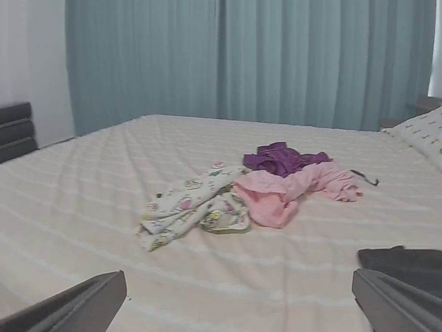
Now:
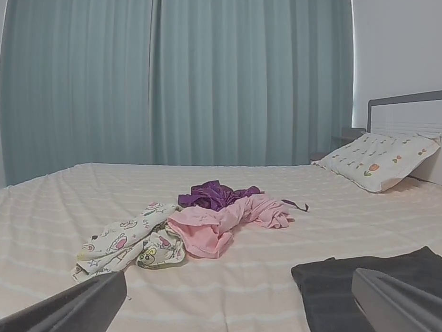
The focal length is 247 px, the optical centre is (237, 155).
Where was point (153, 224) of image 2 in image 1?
[219, 186]
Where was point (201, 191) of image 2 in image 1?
[268, 153]
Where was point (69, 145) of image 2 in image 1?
[135, 96]
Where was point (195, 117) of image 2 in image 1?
[262, 72]
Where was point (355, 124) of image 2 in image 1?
[433, 93]
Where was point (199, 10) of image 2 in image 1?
out of view
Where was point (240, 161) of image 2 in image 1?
[307, 119]
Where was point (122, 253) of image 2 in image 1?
[186, 214]
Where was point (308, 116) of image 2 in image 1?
[382, 79]
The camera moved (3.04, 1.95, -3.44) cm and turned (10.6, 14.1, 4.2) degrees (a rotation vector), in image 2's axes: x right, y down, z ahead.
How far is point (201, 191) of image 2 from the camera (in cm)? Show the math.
In image 1: (268, 153)
Lens distortion: small
Without the rotation = (268, 153) rotated by (-10.6, -14.1, -4.2) degrees = (208, 199)
Shift in y = 199 − 191 = 8 px, too small to triangulate
Depth ≈ 85.4 cm
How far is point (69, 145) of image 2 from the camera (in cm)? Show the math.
In image 1: (135, 96)
Lens distortion: too large to triangulate
Depth ≈ 188.0 cm
